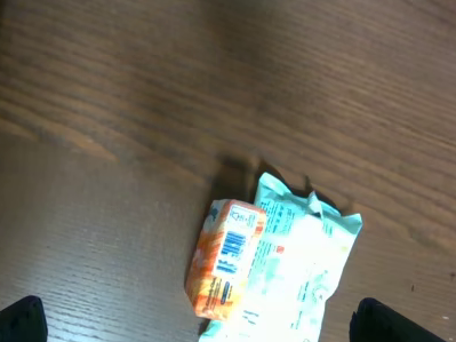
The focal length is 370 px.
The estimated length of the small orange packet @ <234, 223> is 7.4 centimetres.
